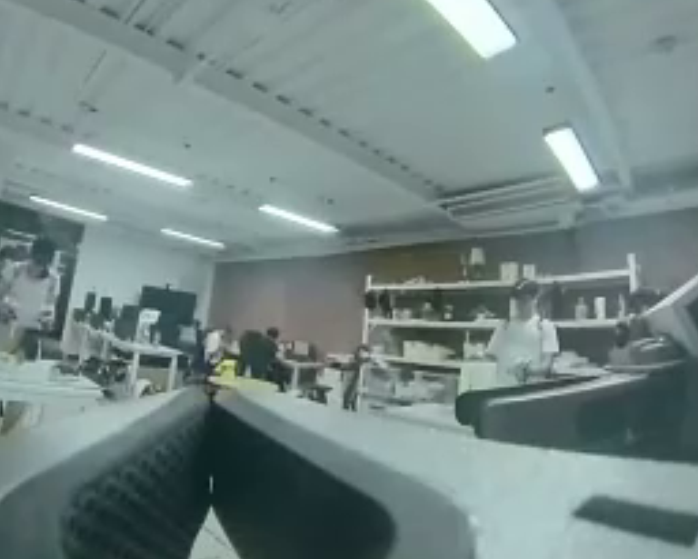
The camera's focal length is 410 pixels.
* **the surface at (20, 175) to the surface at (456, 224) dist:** 5.06 m
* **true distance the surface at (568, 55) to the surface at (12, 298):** 3.56 m
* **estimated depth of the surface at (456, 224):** 5.01 m
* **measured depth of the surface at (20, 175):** 3.40 m
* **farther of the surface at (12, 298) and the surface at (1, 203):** the surface at (1, 203)
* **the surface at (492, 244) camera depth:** 4.80 m
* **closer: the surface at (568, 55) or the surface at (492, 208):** the surface at (568, 55)
